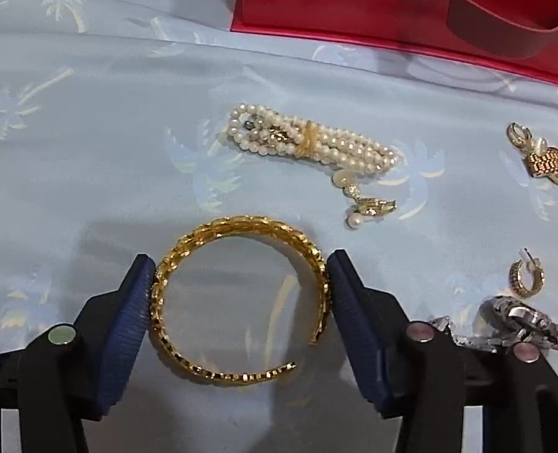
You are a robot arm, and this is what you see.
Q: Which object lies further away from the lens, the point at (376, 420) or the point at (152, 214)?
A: point at (152, 214)
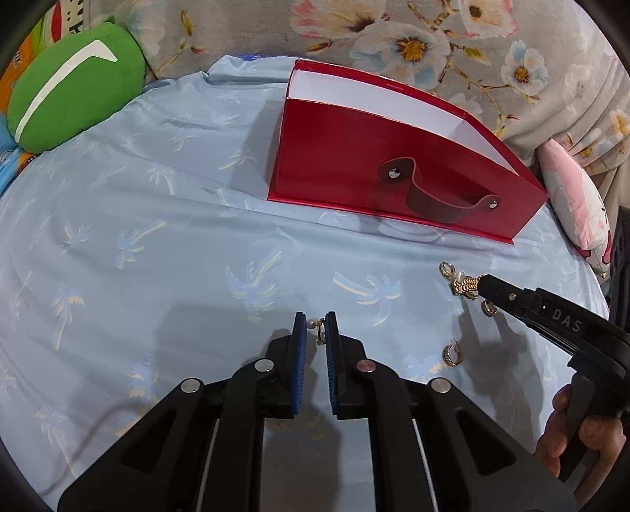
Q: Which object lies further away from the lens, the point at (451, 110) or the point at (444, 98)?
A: point at (444, 98)
